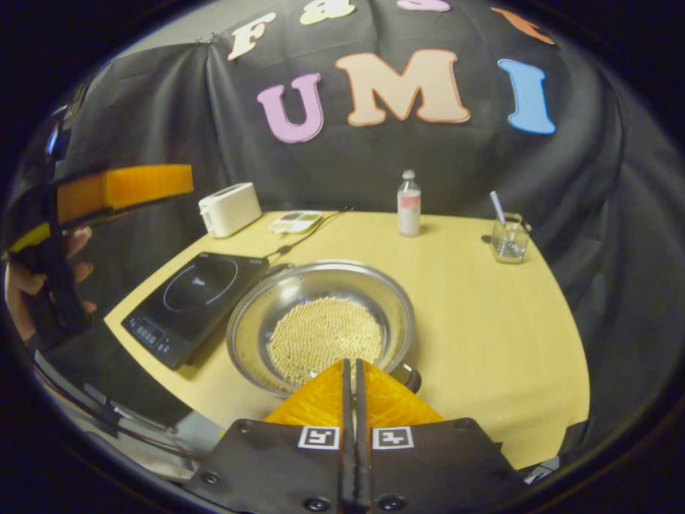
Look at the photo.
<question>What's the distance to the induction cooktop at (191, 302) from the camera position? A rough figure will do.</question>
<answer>0.38m.</answer>
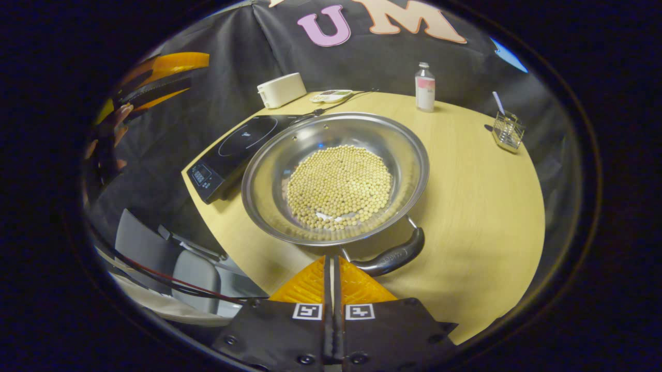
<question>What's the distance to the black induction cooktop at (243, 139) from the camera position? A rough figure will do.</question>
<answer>0.38m.</answer>
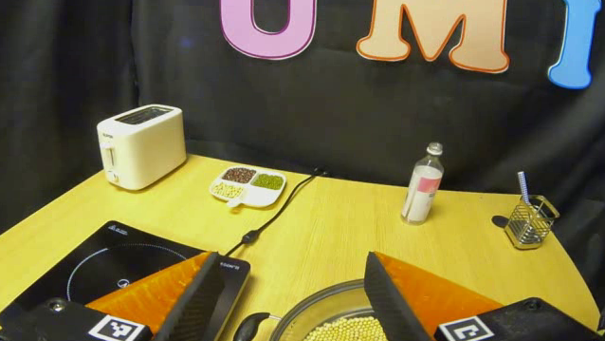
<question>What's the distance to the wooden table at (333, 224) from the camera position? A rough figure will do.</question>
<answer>0.57m.</answer>
